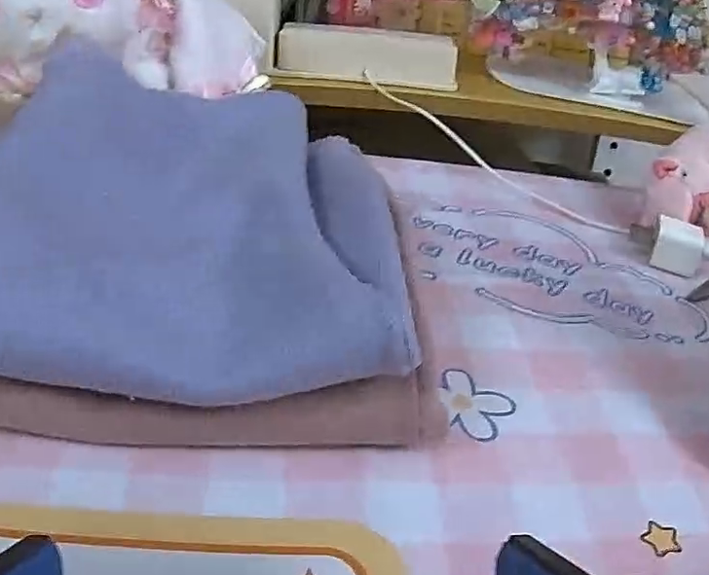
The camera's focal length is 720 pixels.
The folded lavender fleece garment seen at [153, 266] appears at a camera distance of 26 cm.
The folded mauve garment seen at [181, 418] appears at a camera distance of 24 cm.
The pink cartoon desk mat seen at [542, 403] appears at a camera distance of 29 cm.
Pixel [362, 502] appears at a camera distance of 23 cm.
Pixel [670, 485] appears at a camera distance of 25 cm.
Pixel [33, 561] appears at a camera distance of 11 cm.
